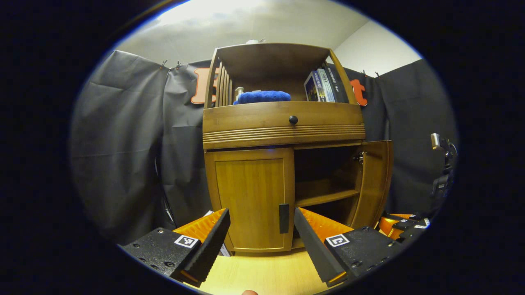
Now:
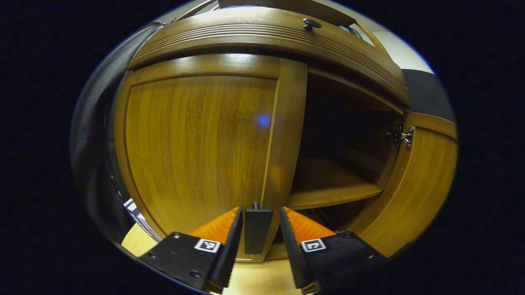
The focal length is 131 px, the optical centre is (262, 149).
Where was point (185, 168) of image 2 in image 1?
[254, 193]
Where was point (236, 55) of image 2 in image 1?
[267, 151]
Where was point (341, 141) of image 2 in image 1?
[332, 164]
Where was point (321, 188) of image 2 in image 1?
[315, 195]
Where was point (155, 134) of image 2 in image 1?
[238, 182]
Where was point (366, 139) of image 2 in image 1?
[345, 162]
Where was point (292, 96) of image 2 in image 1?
[289, 163]
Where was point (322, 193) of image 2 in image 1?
[315, 198]
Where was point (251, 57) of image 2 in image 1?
[270, 150]
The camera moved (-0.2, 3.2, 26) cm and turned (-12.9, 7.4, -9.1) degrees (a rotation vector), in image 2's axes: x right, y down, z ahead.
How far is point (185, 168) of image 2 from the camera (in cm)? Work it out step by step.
Match in image 1: (254, 193)
Lens distortion: too large to triangulate
Depth ≈ 13.6 cm
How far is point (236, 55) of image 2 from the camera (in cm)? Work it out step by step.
Match in image 1: (267, 151)
Lens distortion: too large to triangulate
Depth ≈ 10.0 cm
